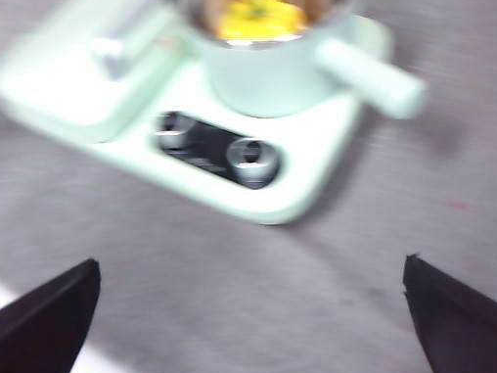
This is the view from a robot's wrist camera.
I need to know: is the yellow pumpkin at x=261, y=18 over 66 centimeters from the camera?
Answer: no
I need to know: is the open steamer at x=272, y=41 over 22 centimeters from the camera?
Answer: yes
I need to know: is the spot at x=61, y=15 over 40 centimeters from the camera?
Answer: yes
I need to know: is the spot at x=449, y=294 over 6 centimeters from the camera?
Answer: yes
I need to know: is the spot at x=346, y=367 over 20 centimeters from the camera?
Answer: yes
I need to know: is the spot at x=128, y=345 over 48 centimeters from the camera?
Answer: no
